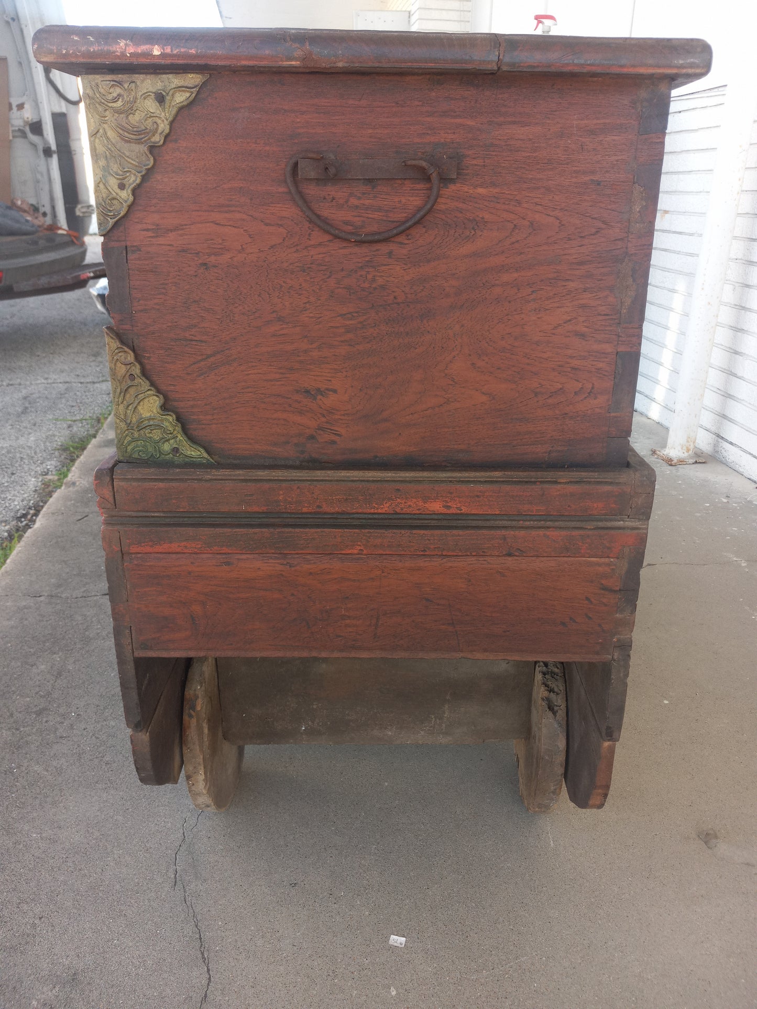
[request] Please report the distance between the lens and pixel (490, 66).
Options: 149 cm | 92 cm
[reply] 92 cm
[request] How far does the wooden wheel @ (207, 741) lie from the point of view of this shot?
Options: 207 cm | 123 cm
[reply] 123 cm
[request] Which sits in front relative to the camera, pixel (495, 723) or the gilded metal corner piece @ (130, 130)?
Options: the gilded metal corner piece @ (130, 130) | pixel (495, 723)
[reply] the gilded metal corner piece @ (130, 130)
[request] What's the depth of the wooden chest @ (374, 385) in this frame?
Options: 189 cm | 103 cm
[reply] 103 cm
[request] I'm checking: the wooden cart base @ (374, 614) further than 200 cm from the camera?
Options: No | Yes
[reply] No
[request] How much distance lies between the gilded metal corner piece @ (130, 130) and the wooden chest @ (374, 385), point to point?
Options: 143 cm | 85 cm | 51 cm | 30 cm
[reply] 30 cm
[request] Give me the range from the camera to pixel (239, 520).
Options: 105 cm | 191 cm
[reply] 105 cm
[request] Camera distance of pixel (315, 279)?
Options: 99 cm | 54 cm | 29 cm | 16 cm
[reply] 99 cm
